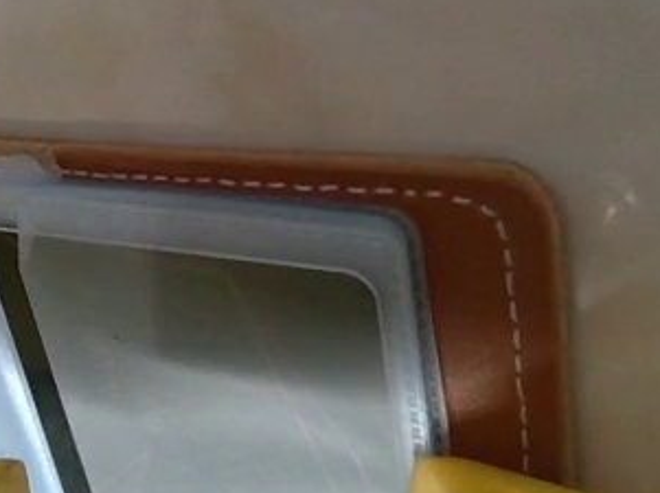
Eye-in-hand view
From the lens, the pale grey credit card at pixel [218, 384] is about 11 centimeters away.
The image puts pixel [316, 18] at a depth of 8 centimeters.
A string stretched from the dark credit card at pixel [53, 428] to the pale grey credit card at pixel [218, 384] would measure 4 centimeters.
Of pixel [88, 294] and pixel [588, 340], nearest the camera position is pixel [588, 340].
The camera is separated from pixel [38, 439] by 13 centimeters.
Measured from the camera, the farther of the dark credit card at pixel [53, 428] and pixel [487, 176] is the dark credit card at pixel [53, 428].
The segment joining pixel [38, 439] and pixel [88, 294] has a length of 4 centimeters.
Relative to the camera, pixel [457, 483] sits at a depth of 9 centimeters.
